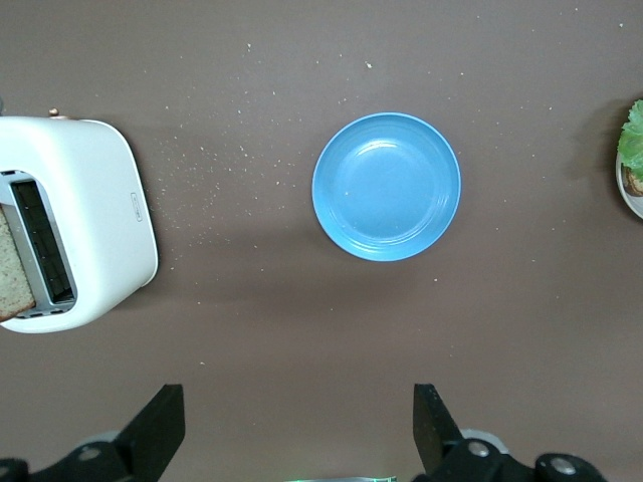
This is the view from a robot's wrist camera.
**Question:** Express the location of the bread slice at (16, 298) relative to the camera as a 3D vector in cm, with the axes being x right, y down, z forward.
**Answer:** (-30.6, 5.3, 38.3)

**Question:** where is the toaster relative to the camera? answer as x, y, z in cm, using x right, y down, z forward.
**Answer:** (-25.0, -4.7, 38.3)

